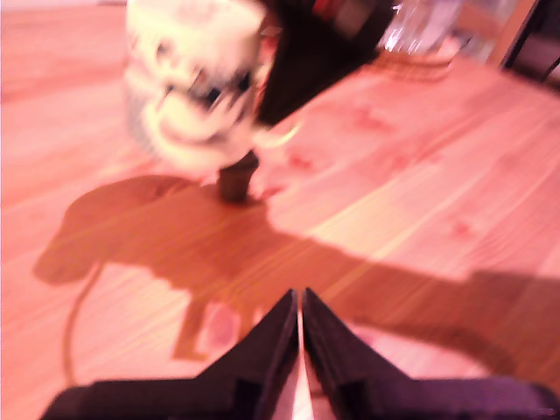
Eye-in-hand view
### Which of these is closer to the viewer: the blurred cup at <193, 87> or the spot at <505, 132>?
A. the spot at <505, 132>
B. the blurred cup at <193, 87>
B. the blurred cup at <193, 87>

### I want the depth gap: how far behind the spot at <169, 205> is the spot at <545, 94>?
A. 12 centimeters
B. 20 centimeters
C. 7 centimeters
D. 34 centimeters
D. 34 centimeters

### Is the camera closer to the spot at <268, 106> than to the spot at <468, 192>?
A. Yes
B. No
A. Yes

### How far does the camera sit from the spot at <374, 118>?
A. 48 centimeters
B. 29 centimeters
A. 48 centimeters

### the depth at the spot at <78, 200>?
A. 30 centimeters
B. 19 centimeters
A. 30 centimeters

